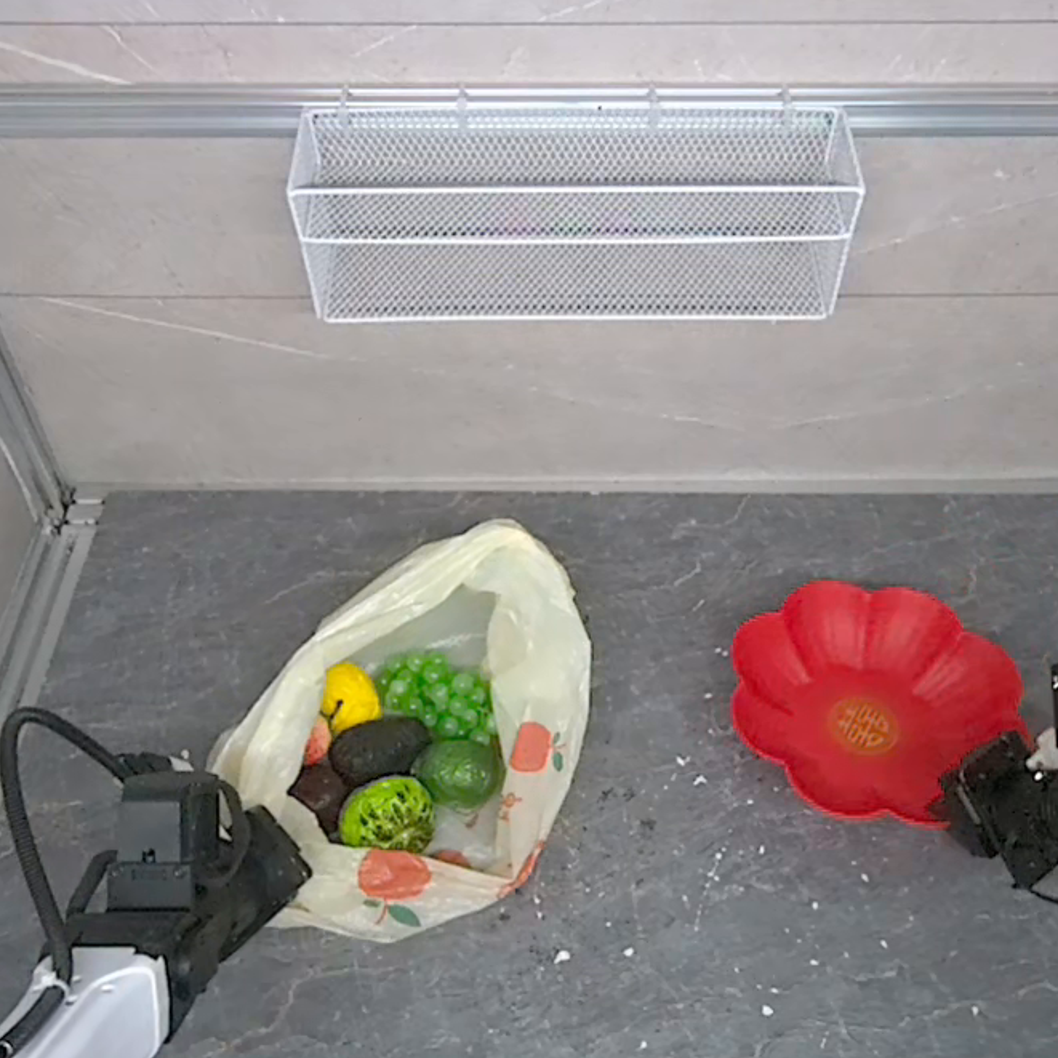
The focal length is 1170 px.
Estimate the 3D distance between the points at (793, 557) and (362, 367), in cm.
47.1
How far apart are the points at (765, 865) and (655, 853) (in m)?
0.091
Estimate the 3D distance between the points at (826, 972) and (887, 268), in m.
0.615
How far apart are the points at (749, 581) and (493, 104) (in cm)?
50.6
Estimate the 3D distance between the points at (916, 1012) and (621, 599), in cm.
45.6
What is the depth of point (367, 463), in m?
1.254
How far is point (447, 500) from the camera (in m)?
1.228
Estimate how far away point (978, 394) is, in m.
1.179
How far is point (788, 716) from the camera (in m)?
1.027
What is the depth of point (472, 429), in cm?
121.0
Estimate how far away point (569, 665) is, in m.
0.969
